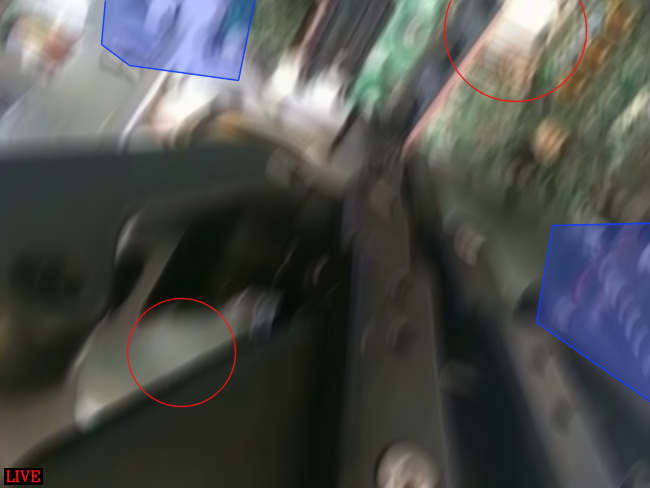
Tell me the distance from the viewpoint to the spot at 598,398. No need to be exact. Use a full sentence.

The image puts the spot at 598,398 at a depth of 4 in.

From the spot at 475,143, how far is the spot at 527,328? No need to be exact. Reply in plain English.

Straight-line distance, the spot at 475,143 to the spot at 527,328: 10 in.

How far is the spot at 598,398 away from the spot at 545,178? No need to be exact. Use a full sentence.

The straight-line distance between the spot at 598,398 and the spot at 545,178 is 11 in.

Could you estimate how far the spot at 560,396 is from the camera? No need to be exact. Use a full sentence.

The spot at 560,396 has a depth from the camera of 3 in.

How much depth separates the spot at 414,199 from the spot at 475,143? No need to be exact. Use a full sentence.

In this image, the spot at 475,143 is behind the spot at 414,199 by roughly 8 in.

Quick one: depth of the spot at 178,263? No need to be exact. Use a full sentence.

The estimated depth of the spot at 178,263 from the camera is 4 in.

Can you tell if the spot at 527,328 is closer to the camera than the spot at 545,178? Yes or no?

Yes.

